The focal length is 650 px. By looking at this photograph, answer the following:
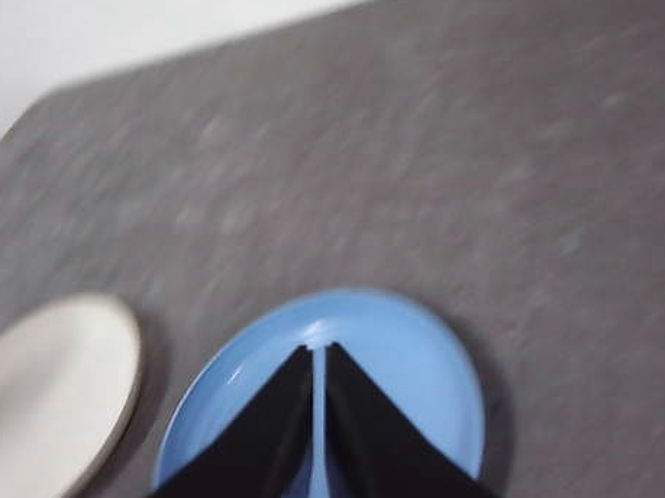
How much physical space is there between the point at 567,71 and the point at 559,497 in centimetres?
33.6

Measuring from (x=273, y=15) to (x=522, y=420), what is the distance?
611mm

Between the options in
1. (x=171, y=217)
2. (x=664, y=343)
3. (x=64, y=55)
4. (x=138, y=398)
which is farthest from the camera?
(x=64, y=55)

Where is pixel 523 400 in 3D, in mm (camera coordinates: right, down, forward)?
(103, 82, 363)

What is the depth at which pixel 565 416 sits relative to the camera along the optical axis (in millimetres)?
347

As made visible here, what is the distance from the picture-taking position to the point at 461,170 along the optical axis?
1.634ft

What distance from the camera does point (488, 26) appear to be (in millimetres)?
609

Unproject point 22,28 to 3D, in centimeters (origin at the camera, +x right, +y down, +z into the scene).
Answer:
(-43.9, -31.3, 90.2)

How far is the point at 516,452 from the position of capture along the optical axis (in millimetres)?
346

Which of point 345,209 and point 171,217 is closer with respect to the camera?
point 345,209

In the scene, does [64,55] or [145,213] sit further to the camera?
[64,55]

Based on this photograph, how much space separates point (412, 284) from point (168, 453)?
18.8 centimetres

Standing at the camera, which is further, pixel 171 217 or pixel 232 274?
pixel 171 217

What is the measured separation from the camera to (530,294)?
0.403m

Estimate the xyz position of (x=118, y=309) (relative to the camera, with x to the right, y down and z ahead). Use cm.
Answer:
(-17.1, 4.8, 52.1)

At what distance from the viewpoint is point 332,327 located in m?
0.432

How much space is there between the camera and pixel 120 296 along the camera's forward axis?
57.4 centimetres

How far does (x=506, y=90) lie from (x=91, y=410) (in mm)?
408

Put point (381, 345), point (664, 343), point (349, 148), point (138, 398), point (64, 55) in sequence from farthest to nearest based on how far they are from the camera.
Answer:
point (64, 55) > point (349, 148) > point (138, 398) > point (381, 345) > point (664, 343)

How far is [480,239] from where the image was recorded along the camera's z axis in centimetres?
44.6

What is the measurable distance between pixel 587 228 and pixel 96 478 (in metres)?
0.362

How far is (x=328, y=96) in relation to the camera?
0.650m

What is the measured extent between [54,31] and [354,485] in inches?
37.68
